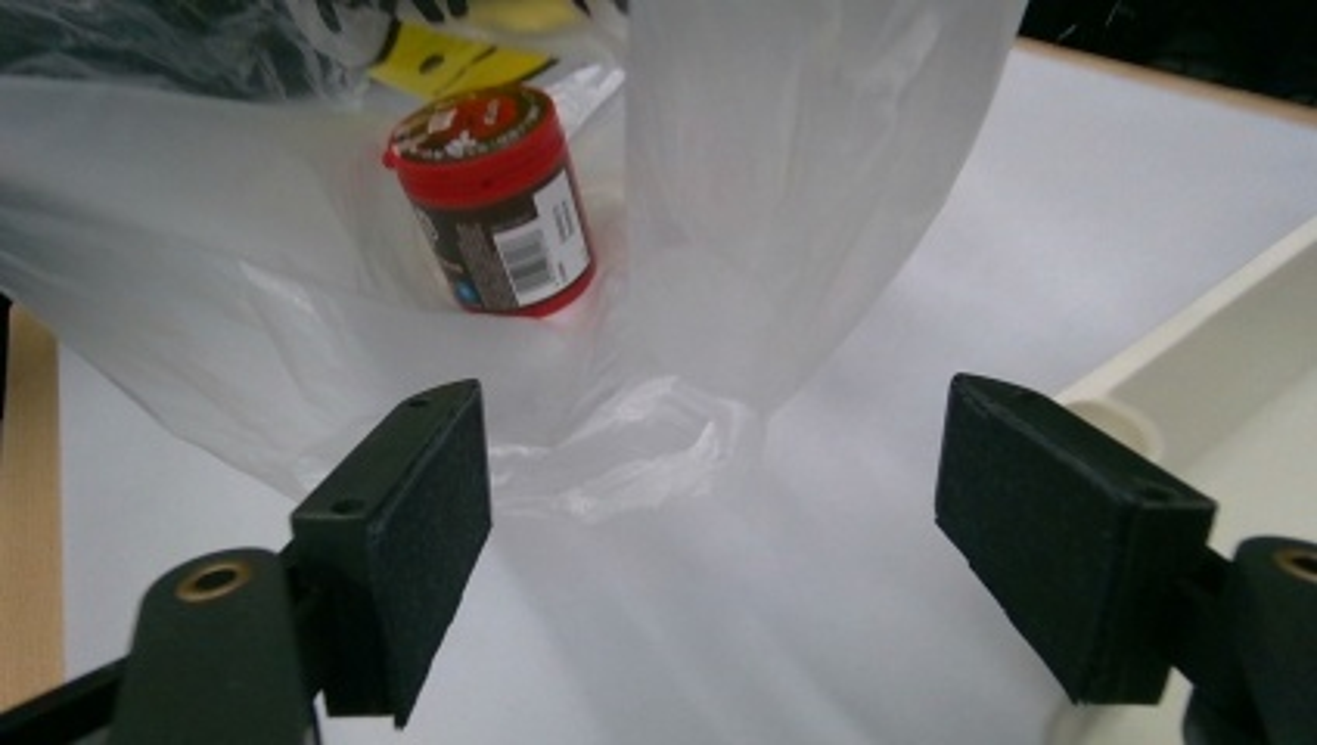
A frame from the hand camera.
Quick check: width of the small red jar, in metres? 0.060 m.
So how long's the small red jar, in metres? 0.089 m.
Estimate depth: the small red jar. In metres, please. 0.250 m.
